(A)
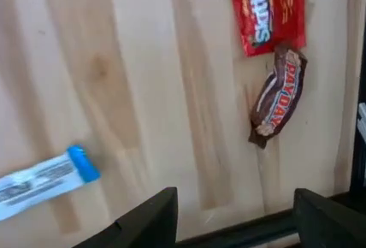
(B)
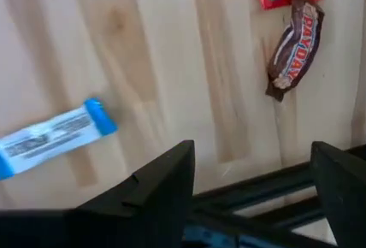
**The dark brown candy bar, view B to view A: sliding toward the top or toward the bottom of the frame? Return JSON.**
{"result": "toward the bottom"}

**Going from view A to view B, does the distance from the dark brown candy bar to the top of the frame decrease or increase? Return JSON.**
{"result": "decrease"}

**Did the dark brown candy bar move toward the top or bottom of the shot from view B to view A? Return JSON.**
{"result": "bottom"}

